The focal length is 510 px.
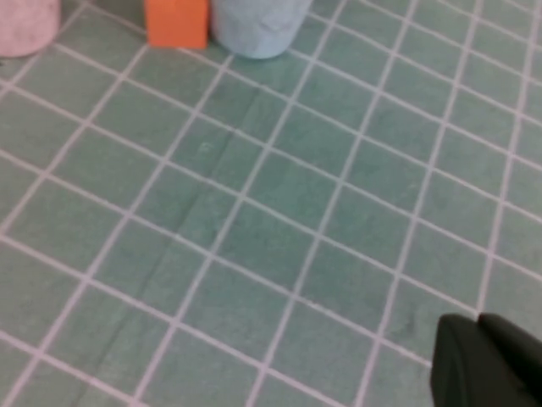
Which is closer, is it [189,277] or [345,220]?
[189,277]

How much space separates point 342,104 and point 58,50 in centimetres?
18.2

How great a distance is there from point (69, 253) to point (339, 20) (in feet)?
0.831

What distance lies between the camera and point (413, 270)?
0.295m

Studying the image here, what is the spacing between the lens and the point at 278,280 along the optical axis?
275 millimetres

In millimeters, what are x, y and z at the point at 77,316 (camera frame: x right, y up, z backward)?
(-90, -51, -247)

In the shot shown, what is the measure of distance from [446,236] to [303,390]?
0.130m

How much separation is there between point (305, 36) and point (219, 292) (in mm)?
201

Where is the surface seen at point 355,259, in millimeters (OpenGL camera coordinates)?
(51, -28, -290)

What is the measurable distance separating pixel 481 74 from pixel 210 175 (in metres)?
0.228

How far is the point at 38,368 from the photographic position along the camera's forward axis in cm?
23.4

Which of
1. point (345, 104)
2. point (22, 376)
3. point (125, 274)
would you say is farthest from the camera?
point (345, 104)

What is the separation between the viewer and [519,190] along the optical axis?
339mm

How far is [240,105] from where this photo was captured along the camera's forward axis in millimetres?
324

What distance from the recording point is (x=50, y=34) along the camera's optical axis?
0.309 metres

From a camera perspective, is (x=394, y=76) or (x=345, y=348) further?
(x=394, y=76)

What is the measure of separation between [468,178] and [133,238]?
21.5 centimetres

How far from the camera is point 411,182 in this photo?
0.324 m

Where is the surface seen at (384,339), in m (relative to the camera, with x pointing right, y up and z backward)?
(0.064, -0.068, -0.272)

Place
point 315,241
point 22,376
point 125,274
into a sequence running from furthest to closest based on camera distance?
point 315,241 → point 125,274 → point 22,376

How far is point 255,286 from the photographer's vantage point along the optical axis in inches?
10.67

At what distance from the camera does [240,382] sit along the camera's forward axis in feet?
0.815
